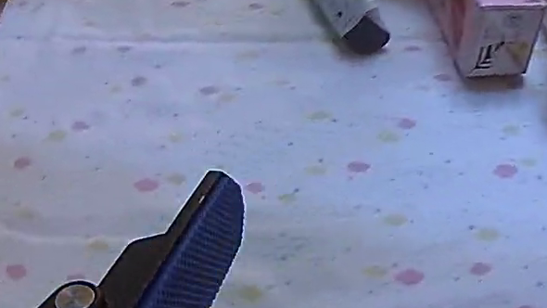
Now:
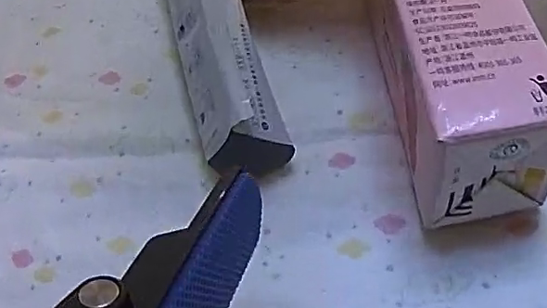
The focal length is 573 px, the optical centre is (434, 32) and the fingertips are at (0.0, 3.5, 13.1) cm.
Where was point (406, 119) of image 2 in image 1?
[451, 26]
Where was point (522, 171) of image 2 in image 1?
[517, 43]
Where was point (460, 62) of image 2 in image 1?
out of view
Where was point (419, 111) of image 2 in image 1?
[467, 4]
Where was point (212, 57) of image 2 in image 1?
out of view
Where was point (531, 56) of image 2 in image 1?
out of view
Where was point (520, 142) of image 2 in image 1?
[518, 16]
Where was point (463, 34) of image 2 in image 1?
out of view
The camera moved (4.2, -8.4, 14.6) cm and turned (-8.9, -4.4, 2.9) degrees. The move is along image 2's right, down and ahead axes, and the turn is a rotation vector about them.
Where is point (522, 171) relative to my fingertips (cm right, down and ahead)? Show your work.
In image 1: (517, 43)
Lens distortion: small
Corrected for the turn = (517, 43) rotated by (8.9, 4.4, -2.9) degrees = (562, -52)
Disparity in y = -52 − 171 = -223 px
Pixels from centre = -52 − 32 = -84 px
Depth = (focal length × move down − pixels from centre × move ahead) ÷ disparity = (573 × (-8.4) − (-84) × 14.6) ÷ (-223) = (-4813.2 − (-1226.4)) ÷ (-223) = -3586.8 ÷ (-223) = 16.1 cm
Right of the camera = (x − centre x) × depth ÷ focal length = (522 − 434) × 16.1 ÷ 573 = 2.5 cm
Down from the camera = (y − centre y) × depth ÷ focal length = (171 − 32) × 16.1 ÷ 573 = 3.9 cm
From the fingertips = (right, down, depth) − fingertips = (2.5, 3.9, 16.1) − (0.0, 3.5, 13.1) = (2.5, 0.4, 3.0) cm
Would closing now pinch that exact spot? no
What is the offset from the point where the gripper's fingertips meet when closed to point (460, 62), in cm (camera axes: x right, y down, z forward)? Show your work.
In image 1: out of view, so can't triangulate
Depth ≈ 15.1 cm
Right of the camera = (x − centre x) × depth ÷ focal length = (460 − 434) × 15.1 ÷ 573 = 0.7 cm
Down from the camera = (y − centre y) × depth ÷ focal length = (62 − 32) × 15.1 ÷ 573 = 0.8 cm
From the fingertips = (right, down, depth) − fingertips = (0.7, 0.8, 15.1) − (0.0, 3.5, 13.1) = (0.7, -2.7, 2.0) cm
Would closing now pinch that exact spot? no
